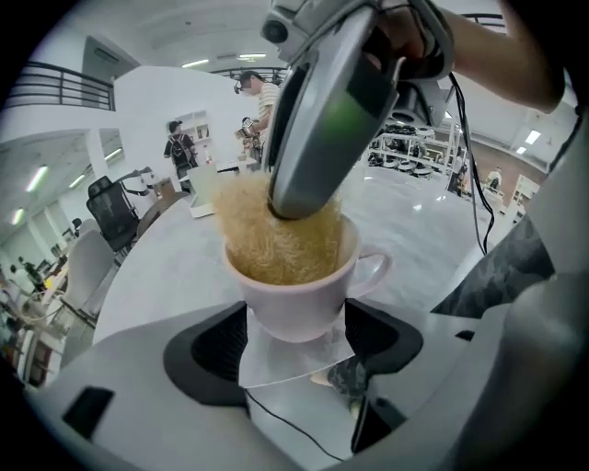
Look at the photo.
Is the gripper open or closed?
Partly open, with its jaws around a cup.
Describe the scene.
A gripper with black jaws holds a pale cup with fuzzy, tan material in it, while a grey device is held above the cup. Behind them is a light-coloured table in a bright, open room with chairs, shelves and several people.
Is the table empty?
No, it isn't.
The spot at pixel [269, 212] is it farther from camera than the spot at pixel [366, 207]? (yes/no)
no
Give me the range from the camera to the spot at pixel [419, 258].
Its depth is about 6.5 inches.
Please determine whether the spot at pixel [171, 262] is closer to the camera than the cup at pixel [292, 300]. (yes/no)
no
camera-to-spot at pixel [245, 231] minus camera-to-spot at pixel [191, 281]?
Close to -2.8 inches.
